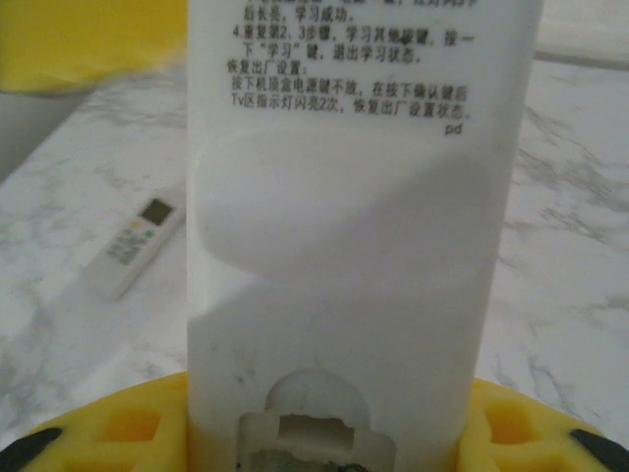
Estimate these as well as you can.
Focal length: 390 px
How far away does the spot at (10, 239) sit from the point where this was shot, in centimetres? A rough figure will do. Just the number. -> 49
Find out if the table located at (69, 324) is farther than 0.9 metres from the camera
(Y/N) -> N.
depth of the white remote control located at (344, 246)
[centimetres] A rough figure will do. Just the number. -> 6
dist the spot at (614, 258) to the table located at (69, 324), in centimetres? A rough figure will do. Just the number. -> 52
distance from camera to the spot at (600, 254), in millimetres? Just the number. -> 315
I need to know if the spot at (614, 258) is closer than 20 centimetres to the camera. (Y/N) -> N.
